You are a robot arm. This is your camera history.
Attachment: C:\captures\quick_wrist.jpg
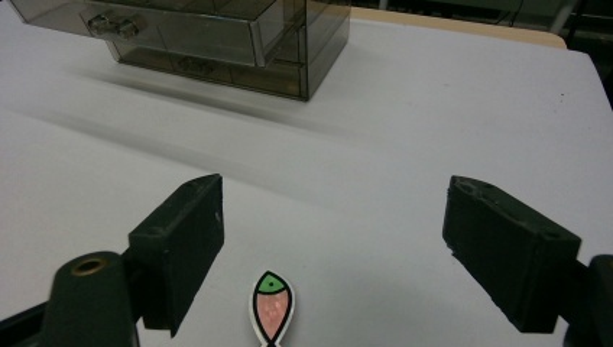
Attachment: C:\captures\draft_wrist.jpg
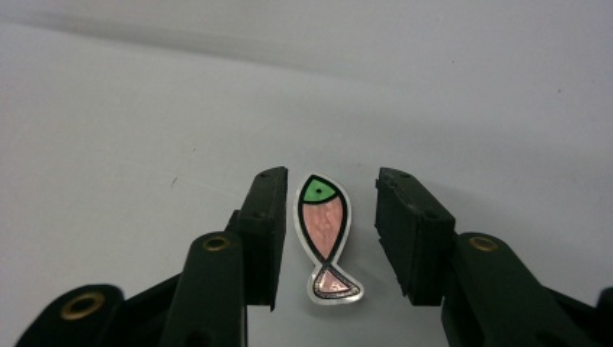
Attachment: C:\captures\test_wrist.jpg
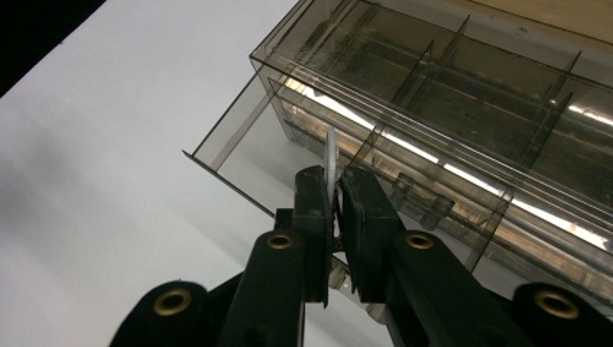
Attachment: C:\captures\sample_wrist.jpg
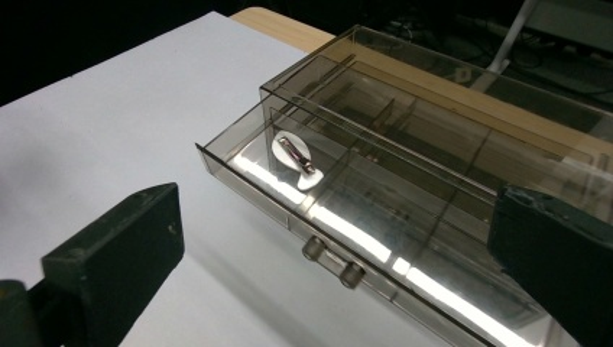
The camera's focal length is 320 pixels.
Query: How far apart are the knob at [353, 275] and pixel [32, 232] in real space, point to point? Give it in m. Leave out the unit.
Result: 0.28
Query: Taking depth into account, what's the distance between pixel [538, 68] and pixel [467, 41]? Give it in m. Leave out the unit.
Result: 0.37
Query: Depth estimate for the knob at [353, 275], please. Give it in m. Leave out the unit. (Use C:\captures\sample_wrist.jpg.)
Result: 0.16
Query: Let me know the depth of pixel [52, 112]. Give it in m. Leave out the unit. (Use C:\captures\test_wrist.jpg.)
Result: 0.33
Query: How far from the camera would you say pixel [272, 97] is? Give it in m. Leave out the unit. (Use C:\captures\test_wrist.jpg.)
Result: 0.20
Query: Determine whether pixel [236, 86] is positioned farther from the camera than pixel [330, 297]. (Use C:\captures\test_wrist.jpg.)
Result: yes
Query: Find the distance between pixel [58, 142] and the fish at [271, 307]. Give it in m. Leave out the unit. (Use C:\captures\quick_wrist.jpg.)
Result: 0.24
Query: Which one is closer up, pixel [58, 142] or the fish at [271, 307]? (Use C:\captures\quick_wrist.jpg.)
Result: fish at [271, 307]
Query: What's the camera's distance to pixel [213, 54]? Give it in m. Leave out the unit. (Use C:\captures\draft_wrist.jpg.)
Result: 0.19
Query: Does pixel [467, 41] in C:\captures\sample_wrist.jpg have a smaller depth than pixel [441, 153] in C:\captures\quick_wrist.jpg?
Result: no
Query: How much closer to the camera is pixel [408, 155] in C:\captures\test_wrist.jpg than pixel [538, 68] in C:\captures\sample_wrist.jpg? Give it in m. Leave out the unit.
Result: 1.33
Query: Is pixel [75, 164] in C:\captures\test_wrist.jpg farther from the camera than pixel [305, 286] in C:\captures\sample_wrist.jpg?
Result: yes
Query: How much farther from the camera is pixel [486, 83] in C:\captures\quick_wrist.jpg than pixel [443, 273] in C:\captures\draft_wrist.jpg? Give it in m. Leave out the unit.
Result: 0.23
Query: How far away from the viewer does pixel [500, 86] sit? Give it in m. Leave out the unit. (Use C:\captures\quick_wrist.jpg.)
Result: 0.30
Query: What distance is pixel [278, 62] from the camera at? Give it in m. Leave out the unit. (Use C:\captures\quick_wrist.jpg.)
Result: 0.27
